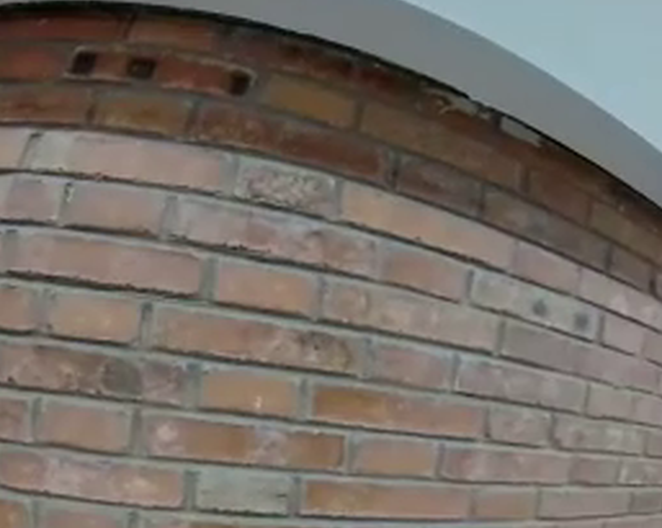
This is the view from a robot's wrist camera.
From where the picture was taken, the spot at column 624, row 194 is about fifty-seven centimetres away.
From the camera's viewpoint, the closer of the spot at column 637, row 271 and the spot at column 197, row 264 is the spot at column 197, row 264.
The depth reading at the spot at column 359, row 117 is fifty-two centimetres.
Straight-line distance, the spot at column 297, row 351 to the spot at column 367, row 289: eleven centimetres.
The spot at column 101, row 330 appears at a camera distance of forty-two centimetres.
